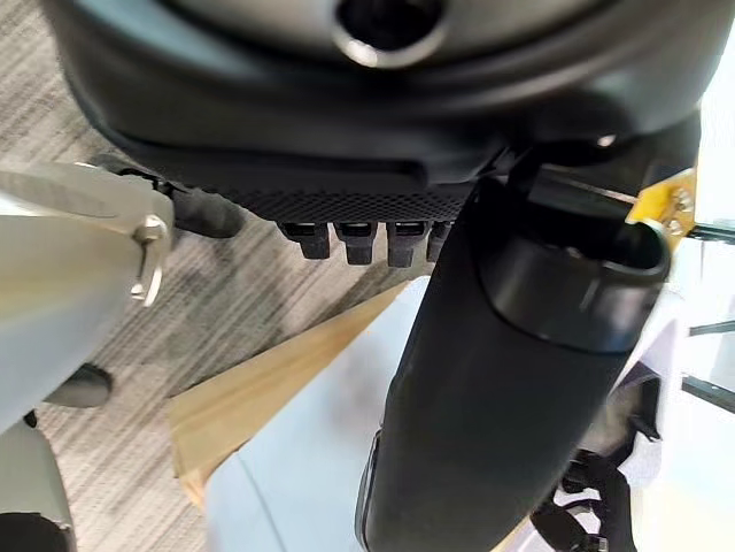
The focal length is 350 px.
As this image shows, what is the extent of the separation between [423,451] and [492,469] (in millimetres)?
14

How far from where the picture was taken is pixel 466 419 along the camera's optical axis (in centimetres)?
6.5

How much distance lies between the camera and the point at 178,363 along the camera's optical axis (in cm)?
55.4

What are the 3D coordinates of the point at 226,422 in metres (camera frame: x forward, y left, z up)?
(0.515, 0.231, -0.196)

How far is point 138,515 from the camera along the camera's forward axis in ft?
1.959

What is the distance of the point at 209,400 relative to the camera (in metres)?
0.552

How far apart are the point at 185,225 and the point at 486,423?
53.6 cm

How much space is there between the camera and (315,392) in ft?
1.422

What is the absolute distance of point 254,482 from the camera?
39.5 cm

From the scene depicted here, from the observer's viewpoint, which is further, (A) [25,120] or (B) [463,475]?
(A) [25,120]

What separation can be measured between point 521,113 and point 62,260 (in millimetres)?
233

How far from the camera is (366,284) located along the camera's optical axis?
2.257ft

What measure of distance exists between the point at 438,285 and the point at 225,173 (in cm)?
4.2

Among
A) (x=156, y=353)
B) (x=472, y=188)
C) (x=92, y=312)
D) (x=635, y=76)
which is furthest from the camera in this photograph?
(x=156, y=353)

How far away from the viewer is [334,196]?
7.8 centimetres

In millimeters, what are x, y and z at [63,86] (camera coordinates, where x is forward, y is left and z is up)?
(403, 378, 241)

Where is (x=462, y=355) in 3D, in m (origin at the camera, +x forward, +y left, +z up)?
(0.061, -0.014, -0.012)

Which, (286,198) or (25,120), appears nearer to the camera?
(286,198)

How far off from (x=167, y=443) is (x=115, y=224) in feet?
1.611

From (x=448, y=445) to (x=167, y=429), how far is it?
65.8 centimetres

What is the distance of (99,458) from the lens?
1.768 feet

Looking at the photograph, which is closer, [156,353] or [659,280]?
[659,280]

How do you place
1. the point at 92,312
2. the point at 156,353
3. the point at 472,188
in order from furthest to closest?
the point at 156,353
the point at 92,312
the point at 472,188
